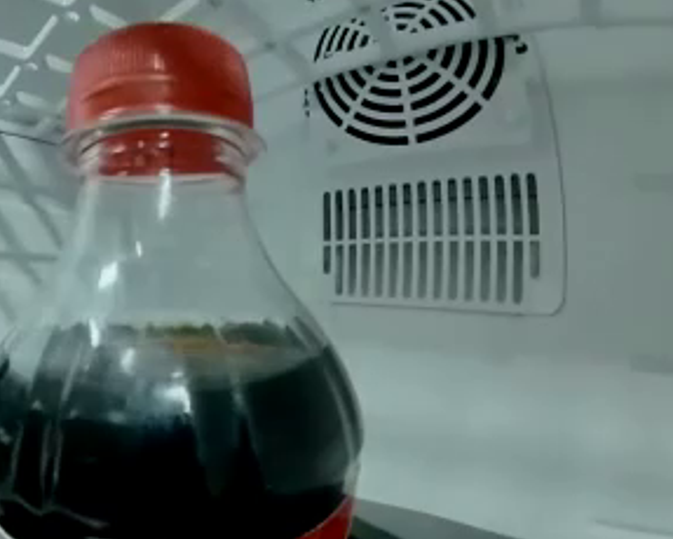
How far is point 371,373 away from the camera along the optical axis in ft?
0.546

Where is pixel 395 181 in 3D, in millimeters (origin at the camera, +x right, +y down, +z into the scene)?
(26, -37, 162)

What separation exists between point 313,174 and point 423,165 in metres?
0.051

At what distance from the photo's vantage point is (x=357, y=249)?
0.170 m

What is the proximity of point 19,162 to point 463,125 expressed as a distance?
8.64 inches

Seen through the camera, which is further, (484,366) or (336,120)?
(336,120)

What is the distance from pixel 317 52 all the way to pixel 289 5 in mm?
39

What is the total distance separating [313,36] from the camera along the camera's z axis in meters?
0.171

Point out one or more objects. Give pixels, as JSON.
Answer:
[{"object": "bottle", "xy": [170, 467]}, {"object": "red cap", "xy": [160, 80]}]

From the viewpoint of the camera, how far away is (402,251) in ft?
0.532

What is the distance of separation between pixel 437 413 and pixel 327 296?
72 millimetres

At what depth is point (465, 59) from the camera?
0.485 ft

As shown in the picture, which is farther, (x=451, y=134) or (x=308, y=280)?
(x=308, y=280)

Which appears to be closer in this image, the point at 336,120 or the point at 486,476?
the point at 486,476

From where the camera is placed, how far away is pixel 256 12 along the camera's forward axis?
0.185 meters

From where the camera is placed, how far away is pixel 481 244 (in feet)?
0.491

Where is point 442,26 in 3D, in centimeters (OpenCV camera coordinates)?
(4.9, -9.6, 14.2)

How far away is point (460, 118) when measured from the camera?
0.494 feet
